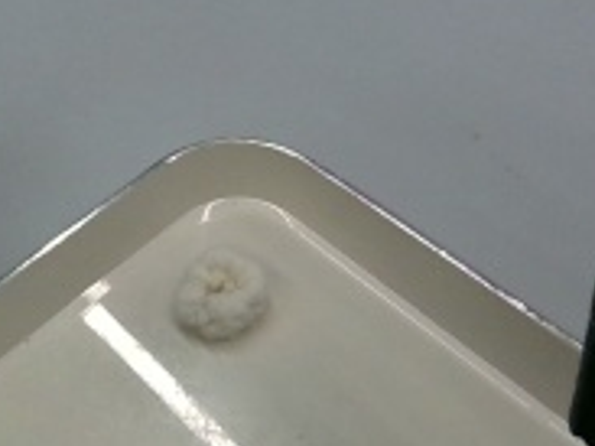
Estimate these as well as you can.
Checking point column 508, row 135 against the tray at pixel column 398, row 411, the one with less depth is the tray at pixel column 398, row 411.
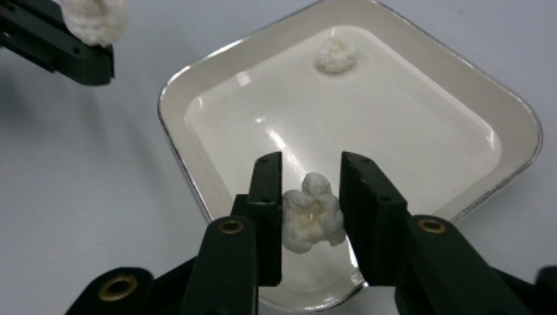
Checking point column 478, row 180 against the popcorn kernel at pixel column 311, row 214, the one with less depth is the popcorn kernel at pixel column 311, row 214.
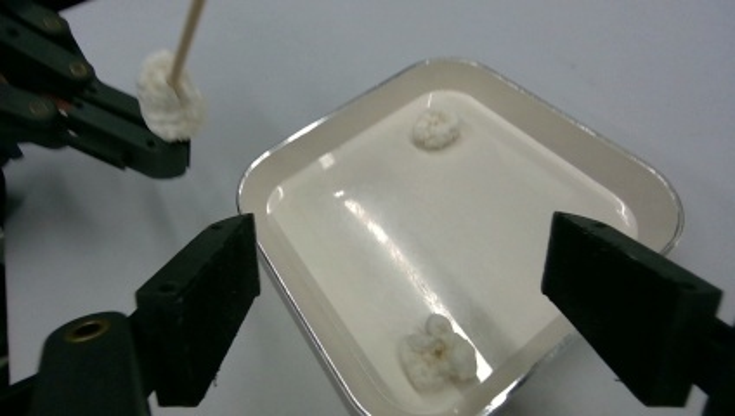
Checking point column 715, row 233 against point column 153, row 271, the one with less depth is point column 715, row 233.
